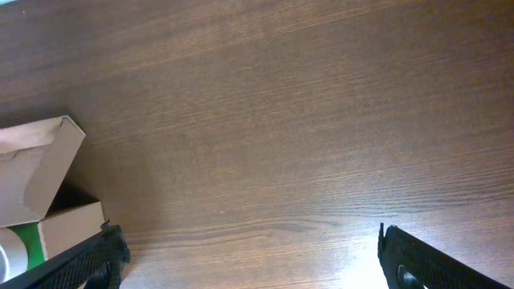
Identify whether the box seen at 36,164 is left or right of the gripper in the image.
Answer:
Left.
How far is the box seen at 36,164 in front of your fingers, counting only the gripper's forward direction?
Answer:
Approx. 22.8 centimeters.
